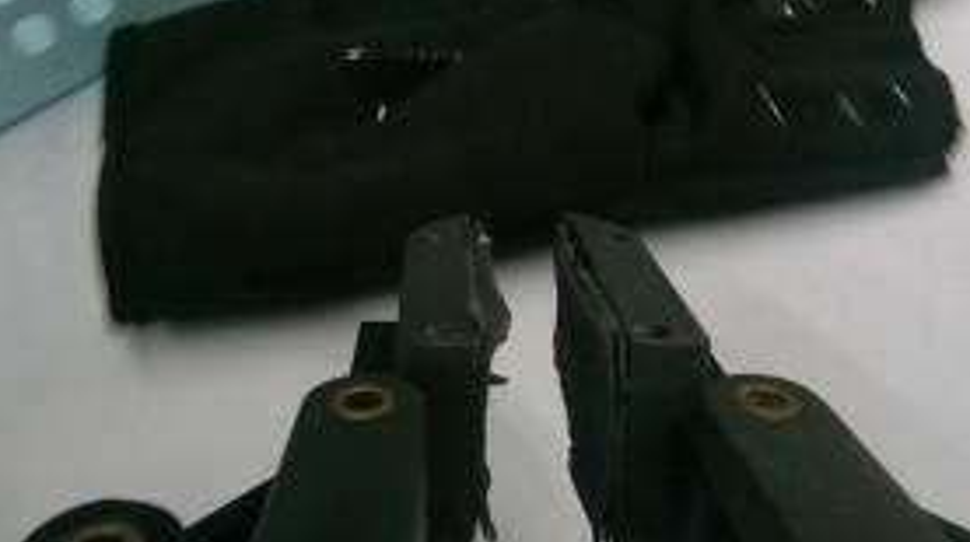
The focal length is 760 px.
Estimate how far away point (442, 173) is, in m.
0.15
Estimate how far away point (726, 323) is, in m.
0.15
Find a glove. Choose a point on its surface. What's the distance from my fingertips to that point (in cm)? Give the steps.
Where the fingertips would meet: at (510, 281), depth ~ 11.2 cm
Glove: at (635, 64), depth ~ 16.4 cm
Forward = object depth - fingertip depth = 16.4 - 11.2 = 5.2 cm
Right of the fingertips ~ 3.1 cm
Down from the fingertips ~ -4.4 cm
Distance = sqrt(forward**2 + right**2 + down**2) = sqrt(5.2**2 + 3.1**2 + (-4.4)**2) = 7.5 cm
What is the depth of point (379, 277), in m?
0.16
